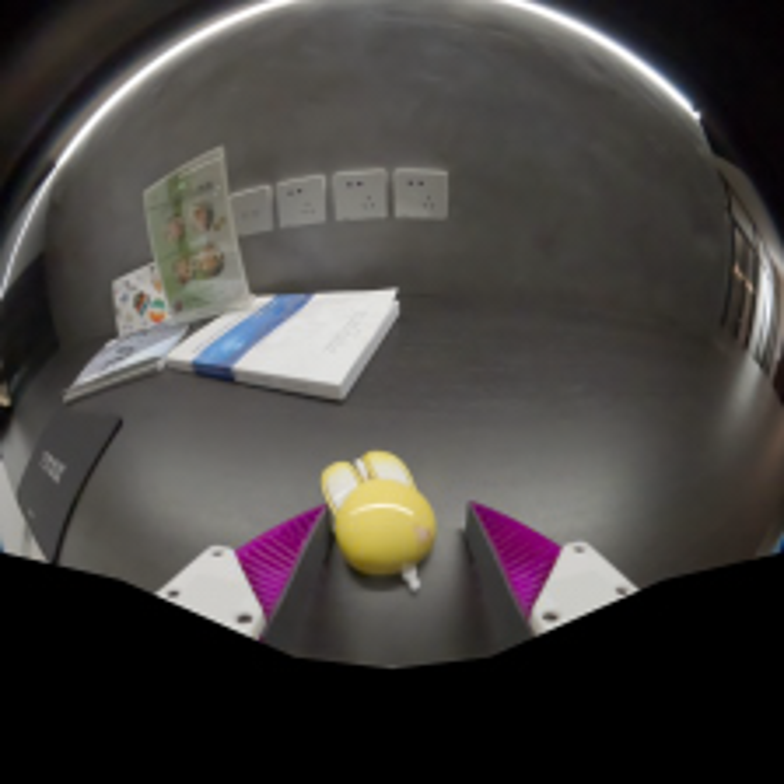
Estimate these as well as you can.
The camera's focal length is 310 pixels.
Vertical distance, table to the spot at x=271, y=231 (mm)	143
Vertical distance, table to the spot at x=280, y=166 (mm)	267
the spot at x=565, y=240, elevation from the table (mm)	135
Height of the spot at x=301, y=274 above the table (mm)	52
